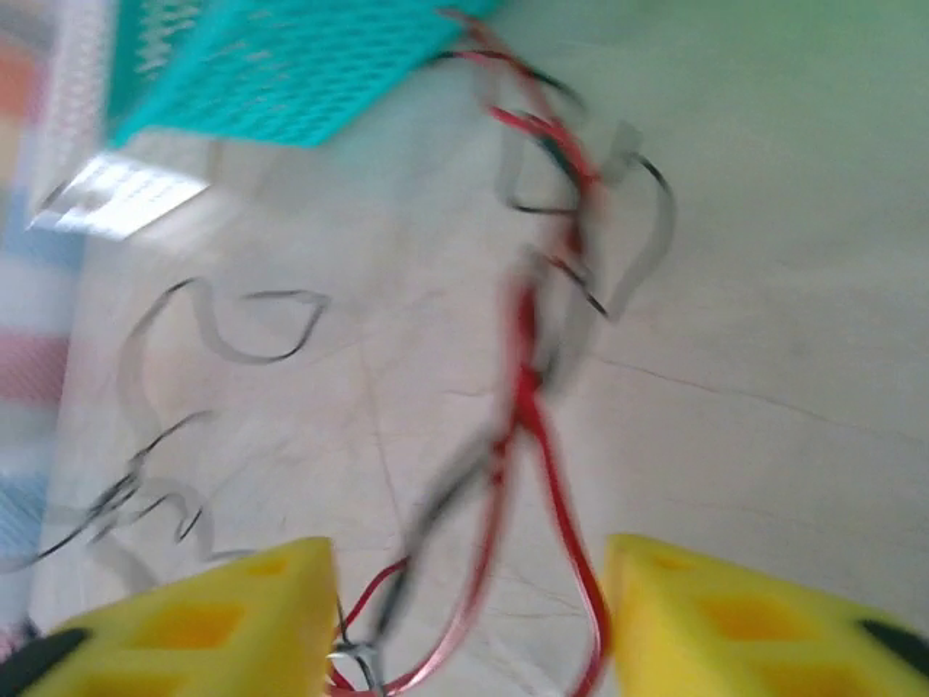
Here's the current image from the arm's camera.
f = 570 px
from the fingertips, is the teal basket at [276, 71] under 500 mm away
Reply YES or NO.
=> YES.
